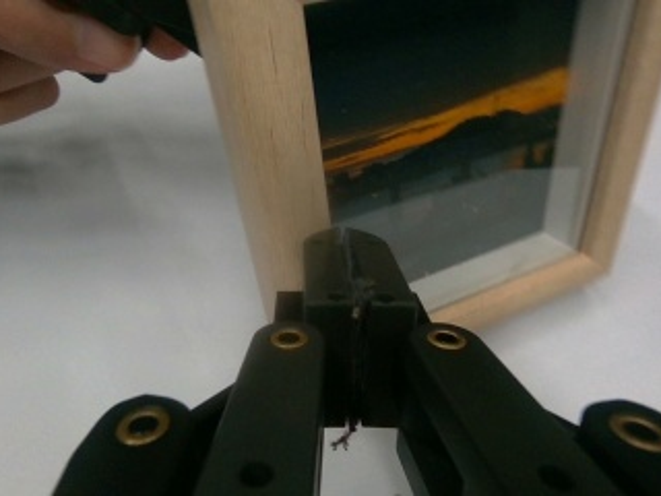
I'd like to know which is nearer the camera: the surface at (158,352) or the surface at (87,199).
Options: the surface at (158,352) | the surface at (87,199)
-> the surface at (158,352)
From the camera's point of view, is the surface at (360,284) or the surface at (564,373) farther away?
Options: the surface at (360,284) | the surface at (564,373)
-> the surface at (564,373)
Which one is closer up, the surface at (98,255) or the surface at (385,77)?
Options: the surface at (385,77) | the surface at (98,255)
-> the surface at (385,77)
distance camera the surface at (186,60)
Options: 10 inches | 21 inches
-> 10 inches
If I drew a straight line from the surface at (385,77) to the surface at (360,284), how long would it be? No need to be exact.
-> 2 inches
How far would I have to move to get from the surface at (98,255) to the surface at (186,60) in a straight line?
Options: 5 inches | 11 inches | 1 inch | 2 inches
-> 5 inches
